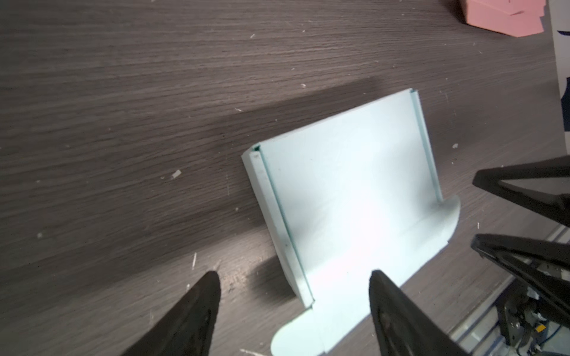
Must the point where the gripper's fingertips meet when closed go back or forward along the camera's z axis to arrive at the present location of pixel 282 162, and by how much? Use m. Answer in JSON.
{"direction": "forward", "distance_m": 0.028}

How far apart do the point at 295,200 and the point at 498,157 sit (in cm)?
36.2

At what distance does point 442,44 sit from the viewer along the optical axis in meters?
0.254

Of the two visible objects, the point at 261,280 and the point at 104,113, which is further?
the point at 261,280

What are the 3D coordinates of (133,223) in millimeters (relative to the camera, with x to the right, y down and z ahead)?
(-101, 32, 126)

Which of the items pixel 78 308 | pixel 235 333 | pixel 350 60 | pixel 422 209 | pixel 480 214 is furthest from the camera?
pixel 480 214

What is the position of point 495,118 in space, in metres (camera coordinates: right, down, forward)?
(0.307, -0.072, 0.302)

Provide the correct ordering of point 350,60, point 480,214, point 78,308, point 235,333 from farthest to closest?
point 480,214 → point 350,60 → point 235,333 → point 78,308

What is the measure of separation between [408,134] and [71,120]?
23.1 centimetres

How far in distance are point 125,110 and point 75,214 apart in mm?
63

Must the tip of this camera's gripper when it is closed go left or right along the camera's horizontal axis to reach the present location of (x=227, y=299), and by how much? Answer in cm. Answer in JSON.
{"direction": "left", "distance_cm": 4.7}

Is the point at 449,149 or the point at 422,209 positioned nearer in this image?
the point at 422,209

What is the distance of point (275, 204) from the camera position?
4.69 inches

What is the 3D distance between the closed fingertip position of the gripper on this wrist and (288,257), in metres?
0.028

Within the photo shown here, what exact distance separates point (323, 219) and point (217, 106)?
0.352ft

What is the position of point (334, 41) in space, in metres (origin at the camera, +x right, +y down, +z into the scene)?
(0.039, -0.112, 0.188)

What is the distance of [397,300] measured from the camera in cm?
6.6

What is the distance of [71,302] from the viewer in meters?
0.115

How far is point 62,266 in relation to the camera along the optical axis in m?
0.113

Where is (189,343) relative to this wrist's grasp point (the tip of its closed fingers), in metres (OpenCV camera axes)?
(-0.041, 0.015, -0.013)

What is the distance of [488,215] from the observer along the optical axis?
0.956 feet

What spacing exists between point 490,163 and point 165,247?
1.363 feet

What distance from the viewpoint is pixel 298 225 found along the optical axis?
12.5cm

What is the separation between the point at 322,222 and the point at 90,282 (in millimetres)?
144

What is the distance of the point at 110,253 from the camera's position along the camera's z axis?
0.122m

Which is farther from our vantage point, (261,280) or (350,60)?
(350,60)

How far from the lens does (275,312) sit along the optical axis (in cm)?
16.2
